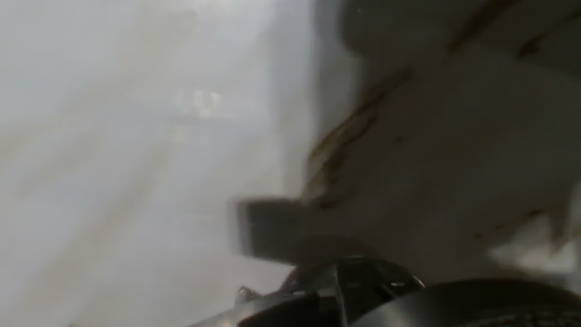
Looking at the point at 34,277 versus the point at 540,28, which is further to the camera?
the point at 34,277

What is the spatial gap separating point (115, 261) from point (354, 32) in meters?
0.152

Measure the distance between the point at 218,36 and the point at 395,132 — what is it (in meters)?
0.087

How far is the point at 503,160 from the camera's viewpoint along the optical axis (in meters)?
0.234

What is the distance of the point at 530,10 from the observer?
0.214m

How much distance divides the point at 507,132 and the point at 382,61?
64mm

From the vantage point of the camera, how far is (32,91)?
215 millimetres

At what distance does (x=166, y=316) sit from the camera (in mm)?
252

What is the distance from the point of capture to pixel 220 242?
24.1 centimetres

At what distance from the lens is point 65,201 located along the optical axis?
0.758 ft

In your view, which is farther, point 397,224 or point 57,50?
point 397,224

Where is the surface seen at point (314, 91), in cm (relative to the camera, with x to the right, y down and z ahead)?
(1.0, -3.1, 22.0)

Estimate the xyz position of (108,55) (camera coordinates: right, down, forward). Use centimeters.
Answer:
(-7.6, -4.5, 21.1)

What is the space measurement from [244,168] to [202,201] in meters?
0.025

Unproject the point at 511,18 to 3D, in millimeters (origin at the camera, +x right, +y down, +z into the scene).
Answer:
(90, -59, 214)

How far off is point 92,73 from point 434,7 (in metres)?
0.144

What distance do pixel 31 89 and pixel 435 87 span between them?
17.2cm

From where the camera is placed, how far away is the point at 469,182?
0.236 m

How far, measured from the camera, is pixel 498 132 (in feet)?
0.752

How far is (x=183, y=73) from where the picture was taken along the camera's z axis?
0.215 metres

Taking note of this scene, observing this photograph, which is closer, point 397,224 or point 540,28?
point 540,28
